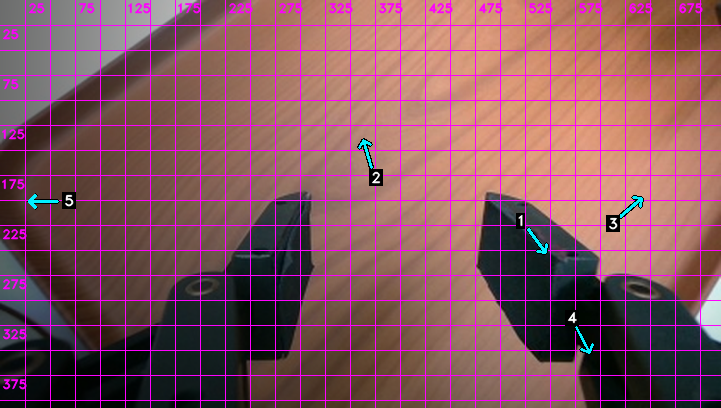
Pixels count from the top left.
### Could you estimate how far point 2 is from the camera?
It's about 17.8 cm away.

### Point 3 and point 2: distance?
Somewhere around 13.3 cm.

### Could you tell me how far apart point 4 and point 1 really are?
Straight line: 2.0 cm.

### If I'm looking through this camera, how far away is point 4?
6.9 cm or so.

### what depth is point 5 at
Looks like 16.5 cm.

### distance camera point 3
Around 17.1 cm.

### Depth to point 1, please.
Approximately 7.5 cm.

